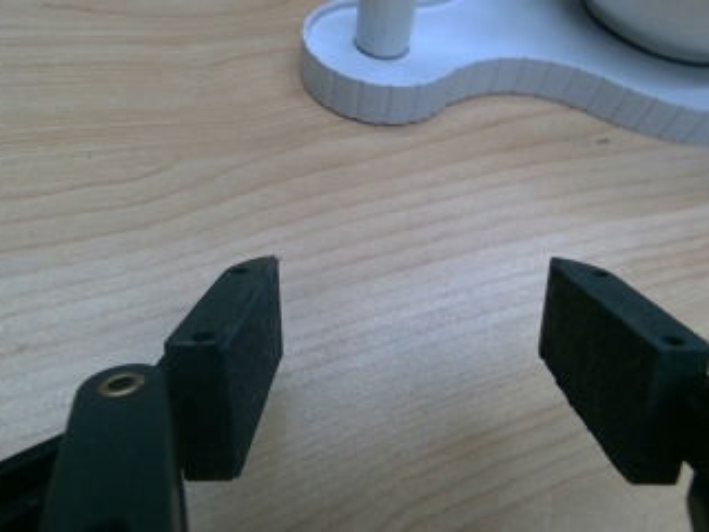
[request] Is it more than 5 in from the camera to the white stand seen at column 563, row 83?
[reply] yes
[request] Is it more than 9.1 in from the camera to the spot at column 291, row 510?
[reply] no
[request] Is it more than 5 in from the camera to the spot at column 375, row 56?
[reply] yes
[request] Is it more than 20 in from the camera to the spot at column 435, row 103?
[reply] no
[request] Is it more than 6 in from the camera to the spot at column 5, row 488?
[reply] no
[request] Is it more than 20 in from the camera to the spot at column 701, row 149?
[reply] no
